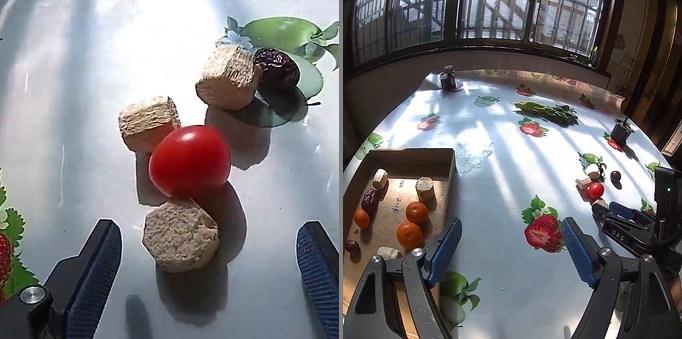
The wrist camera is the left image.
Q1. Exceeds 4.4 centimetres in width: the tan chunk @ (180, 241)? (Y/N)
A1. N.

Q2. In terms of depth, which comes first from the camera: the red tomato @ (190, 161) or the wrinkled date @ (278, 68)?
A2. the red tomato

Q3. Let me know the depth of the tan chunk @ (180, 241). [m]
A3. The depth is 0.117 metres.

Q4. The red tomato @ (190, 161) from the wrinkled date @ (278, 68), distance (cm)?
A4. It's about 6.7 centimetres.

